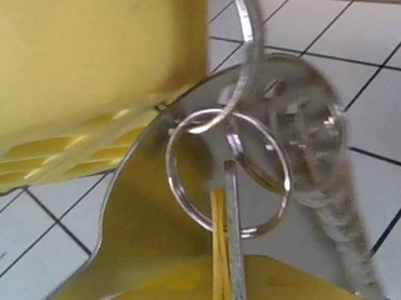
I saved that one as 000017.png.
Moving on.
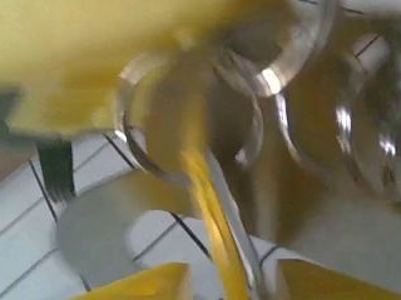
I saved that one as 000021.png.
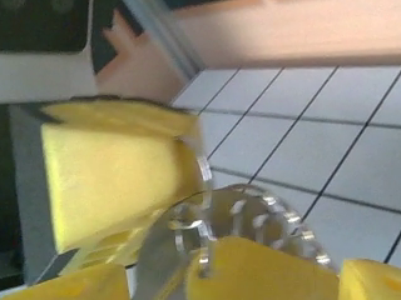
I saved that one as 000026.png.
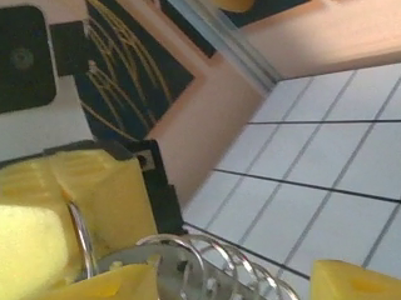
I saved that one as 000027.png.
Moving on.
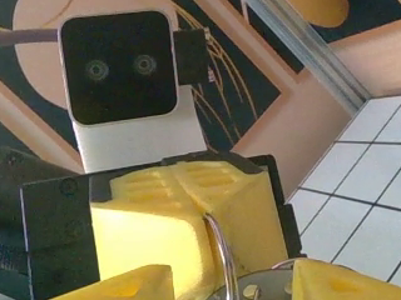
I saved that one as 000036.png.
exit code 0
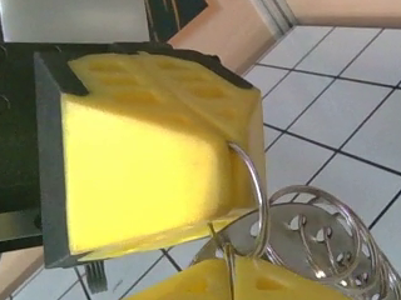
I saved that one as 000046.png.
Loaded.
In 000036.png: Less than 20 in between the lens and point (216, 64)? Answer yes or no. No.
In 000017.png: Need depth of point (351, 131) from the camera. 16.5 in.
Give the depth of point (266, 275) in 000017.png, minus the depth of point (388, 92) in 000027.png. -19.9 in.
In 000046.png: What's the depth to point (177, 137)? 3.8 in.
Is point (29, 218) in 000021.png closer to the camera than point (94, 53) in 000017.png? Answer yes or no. No.
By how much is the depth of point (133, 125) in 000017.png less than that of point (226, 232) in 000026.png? 1.7 in.
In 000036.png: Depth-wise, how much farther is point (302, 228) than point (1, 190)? 17.5 in.
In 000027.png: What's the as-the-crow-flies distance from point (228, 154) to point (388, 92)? 12.0 in.
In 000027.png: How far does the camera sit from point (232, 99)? 35.5 in.
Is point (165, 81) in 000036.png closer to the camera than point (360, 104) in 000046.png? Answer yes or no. Yes.
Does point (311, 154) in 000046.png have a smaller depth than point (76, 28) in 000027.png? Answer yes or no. No.
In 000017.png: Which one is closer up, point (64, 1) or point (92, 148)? Point (64, 1).
